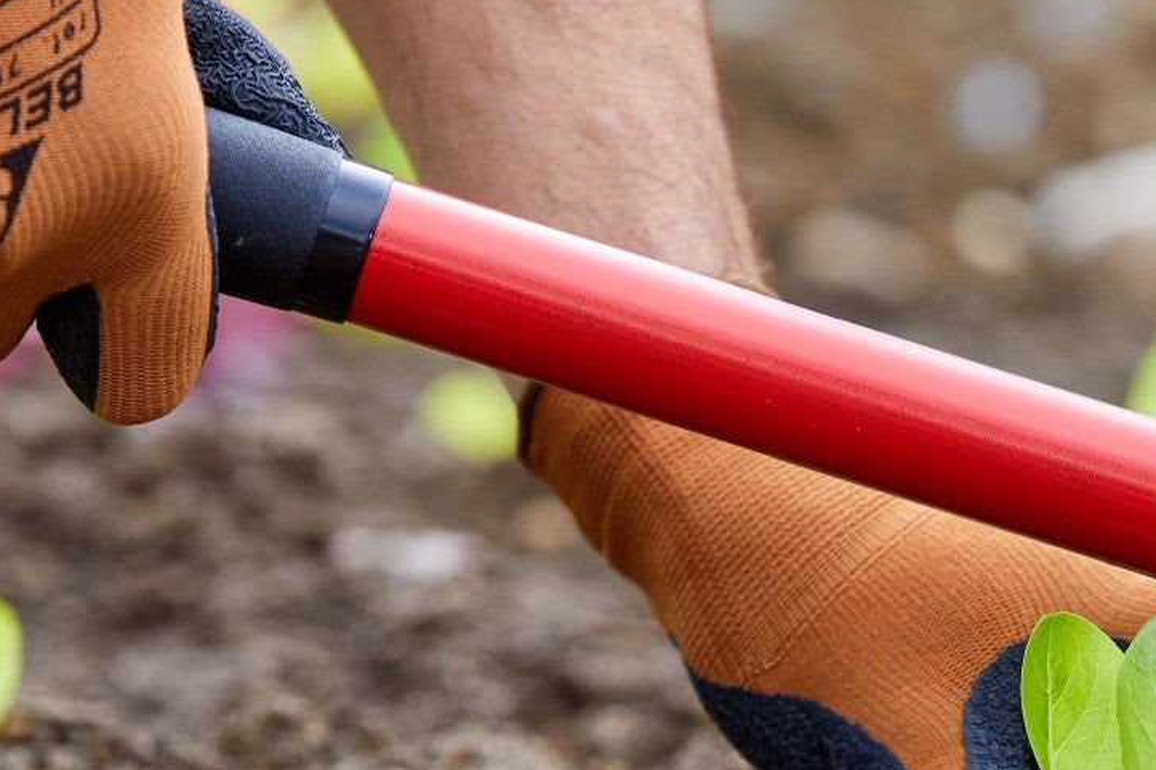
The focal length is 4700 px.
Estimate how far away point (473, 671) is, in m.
1.027
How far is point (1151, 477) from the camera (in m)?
0.741
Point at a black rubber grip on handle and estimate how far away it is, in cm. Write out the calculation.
Pixel: (289, 218)
Opposite edges: (224, 112), (346, 317)
Apparent span = √((346 − 224)² + (317 − 112)²) = 239 px
Real span ≈ 3.8 cm
Depth = focal length × real span ÷ apparent span = 4700 × 3.8 ÷ 239 = 74.7 cm
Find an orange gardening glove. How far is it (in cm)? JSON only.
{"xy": [942, 724], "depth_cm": 78.4}
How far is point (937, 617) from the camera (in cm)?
78.7
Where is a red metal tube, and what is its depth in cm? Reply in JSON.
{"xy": [1044, 461], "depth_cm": 73.9}
